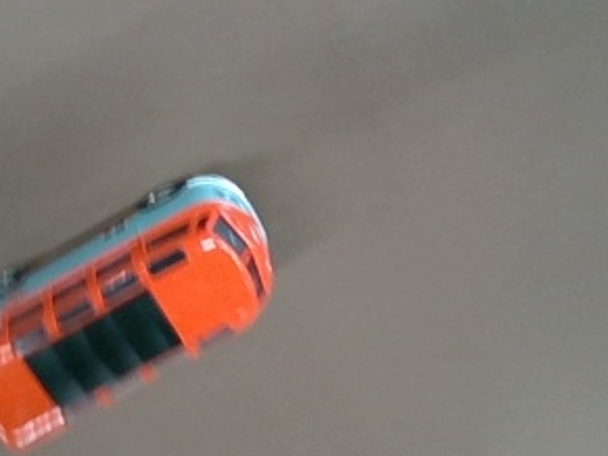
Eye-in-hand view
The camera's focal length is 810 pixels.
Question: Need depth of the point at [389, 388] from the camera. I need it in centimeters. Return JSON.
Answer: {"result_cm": 37.6}

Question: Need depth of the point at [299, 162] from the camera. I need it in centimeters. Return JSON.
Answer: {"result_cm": 32.8}

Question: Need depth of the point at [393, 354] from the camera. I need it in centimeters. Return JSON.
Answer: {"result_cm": 37.0}

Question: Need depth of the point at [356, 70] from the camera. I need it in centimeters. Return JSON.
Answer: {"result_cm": 32.0}

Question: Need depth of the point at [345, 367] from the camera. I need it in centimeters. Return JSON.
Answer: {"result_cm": 36.7}

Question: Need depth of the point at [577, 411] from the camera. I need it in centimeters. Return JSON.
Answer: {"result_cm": 40.4}

